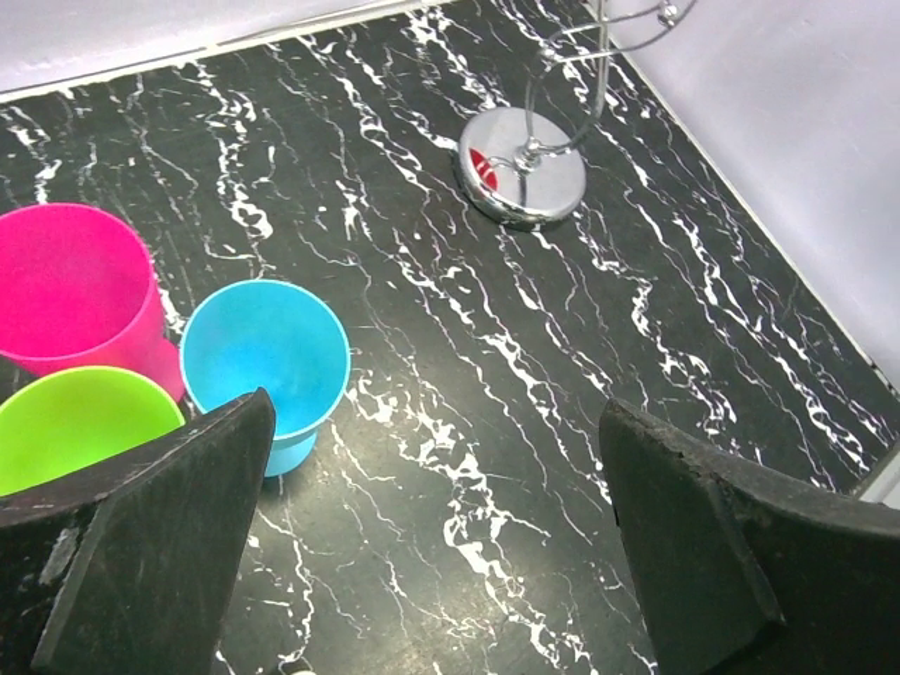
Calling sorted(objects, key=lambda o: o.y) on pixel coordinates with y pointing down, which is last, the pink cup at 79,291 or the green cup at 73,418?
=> The green cup.
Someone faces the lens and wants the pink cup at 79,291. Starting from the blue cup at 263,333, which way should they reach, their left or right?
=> Right.
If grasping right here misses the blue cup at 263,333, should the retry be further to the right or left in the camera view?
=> Left.
